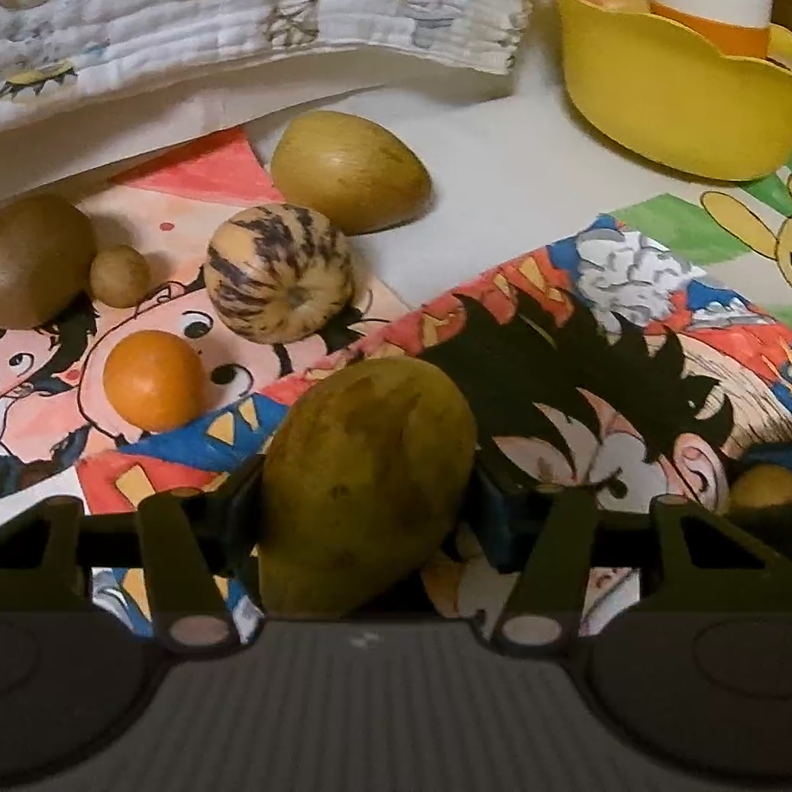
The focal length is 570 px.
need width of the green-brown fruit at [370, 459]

About 4.7 centimetres

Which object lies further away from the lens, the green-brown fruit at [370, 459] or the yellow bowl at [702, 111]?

The yellow bowl

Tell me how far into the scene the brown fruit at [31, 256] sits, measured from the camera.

About 20.3 centimetres

